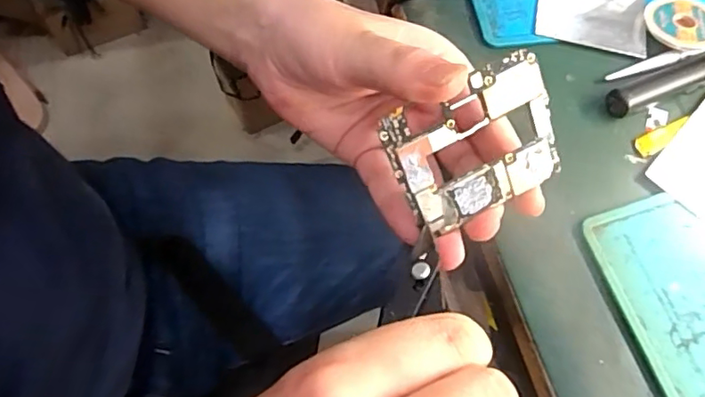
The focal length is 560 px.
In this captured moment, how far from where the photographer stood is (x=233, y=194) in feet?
1.706

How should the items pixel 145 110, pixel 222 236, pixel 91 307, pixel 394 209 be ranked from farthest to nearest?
pixel 145 110 > pixel 222 236 > pixel 91 307 > pixel 394 209

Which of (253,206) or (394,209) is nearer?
(394,209)

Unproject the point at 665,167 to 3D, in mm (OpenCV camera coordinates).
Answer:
(171, -17, 301)

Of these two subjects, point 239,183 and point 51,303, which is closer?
point 51,303

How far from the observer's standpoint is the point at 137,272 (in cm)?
42.1

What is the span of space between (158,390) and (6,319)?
152mm

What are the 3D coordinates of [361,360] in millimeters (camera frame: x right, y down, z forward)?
(3, 45, 160)

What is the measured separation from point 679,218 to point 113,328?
343 millimetres

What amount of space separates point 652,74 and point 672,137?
0.038 m

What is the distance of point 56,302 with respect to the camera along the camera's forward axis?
330mm

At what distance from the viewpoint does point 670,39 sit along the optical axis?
0.321 meters

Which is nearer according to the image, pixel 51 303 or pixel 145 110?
pixel 51 303

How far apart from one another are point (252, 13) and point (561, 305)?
0.207 metres

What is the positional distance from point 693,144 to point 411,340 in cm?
23.4

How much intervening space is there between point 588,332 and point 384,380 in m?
0.151

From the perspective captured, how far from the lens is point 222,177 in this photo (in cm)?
54.1

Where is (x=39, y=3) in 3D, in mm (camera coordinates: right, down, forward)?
(-629, -394, 1143)

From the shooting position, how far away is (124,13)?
1.163 m

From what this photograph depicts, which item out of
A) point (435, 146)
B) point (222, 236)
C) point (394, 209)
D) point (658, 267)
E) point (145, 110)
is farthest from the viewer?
point (145, 110)

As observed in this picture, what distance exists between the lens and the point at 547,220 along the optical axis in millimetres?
287

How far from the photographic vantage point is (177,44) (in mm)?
1211

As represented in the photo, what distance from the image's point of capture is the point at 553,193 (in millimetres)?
293
